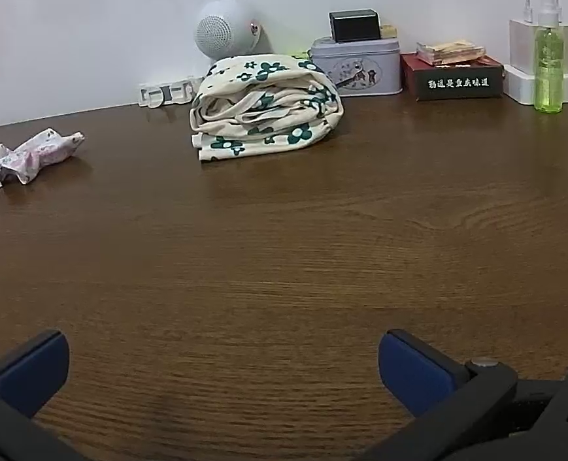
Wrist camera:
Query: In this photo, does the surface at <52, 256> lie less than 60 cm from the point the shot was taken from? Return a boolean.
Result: true
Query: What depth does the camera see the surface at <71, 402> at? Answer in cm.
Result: 19.9 cm
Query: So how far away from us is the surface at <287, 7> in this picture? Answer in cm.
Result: 57.8 cm
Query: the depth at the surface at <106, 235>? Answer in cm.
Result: 33.3 cm
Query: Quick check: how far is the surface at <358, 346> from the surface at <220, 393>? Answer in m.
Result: 0.064 m
